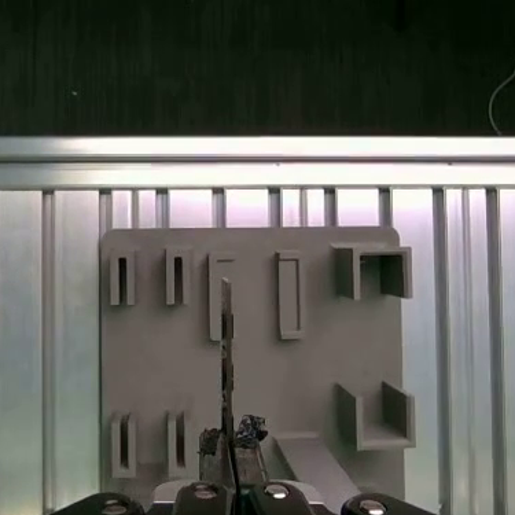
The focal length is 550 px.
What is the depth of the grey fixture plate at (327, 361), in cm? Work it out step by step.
Real size ≈ 20.5 cm
Opposite edges: (102, 365), (401, 361)
Apparent size = √((401 − 102)² + (365 − 361)²) = 299 px
Distance = focal length × real size ÷ apparent size = 550 × 20.5 ÷ 299 = 37.7 cm
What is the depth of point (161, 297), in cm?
37.0
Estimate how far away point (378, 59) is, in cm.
119.5
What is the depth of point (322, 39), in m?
1.192
